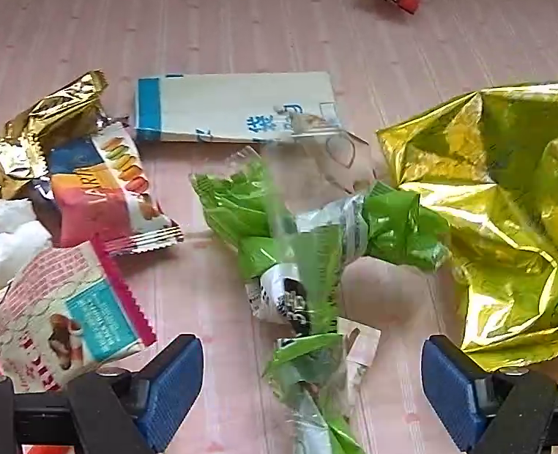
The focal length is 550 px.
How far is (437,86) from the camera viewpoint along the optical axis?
13.61 inches

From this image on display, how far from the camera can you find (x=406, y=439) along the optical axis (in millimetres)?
230

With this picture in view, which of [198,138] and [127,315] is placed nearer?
[127,315]

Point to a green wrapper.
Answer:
[320, 411]

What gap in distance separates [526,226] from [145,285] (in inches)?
7.05

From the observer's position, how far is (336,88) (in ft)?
1.108

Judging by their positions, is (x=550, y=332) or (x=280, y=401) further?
(x=280, y=401)

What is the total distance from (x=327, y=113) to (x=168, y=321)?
0.155 metres

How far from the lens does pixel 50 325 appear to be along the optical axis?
8.13 inches

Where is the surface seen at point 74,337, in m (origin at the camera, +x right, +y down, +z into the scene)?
(-0.082, 0.044, 0.205)

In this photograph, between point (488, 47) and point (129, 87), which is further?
point (488, 47)

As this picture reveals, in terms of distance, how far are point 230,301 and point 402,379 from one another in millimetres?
89

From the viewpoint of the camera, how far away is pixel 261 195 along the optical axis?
0.244 meters

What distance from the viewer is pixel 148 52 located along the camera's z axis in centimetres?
34.7

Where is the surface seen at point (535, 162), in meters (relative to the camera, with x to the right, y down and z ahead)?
(0.116, -0.029, 0.227)

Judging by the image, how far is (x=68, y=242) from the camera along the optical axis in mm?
241

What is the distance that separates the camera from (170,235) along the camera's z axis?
26.1 cm

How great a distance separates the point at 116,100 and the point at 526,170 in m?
0.237
